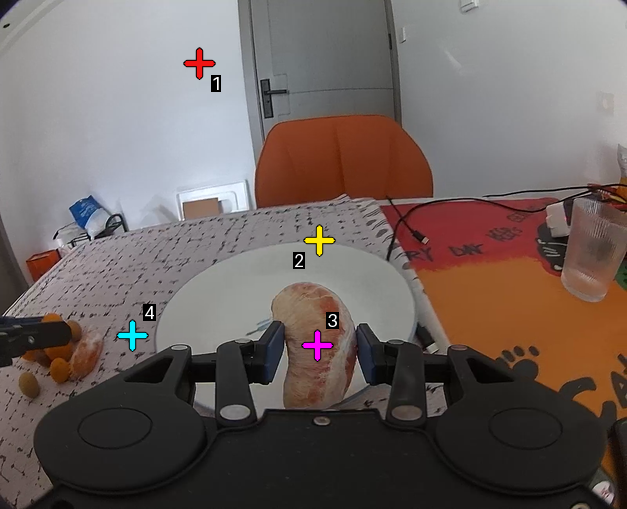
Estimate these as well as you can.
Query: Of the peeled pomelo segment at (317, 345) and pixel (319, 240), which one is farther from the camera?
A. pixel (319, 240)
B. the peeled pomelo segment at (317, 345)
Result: A.
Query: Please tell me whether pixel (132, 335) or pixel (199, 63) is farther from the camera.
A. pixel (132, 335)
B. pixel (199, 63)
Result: B.
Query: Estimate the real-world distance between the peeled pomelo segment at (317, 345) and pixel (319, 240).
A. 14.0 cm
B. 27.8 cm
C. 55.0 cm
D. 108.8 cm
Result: B.
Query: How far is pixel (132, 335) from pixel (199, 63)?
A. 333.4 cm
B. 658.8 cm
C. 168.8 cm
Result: C.
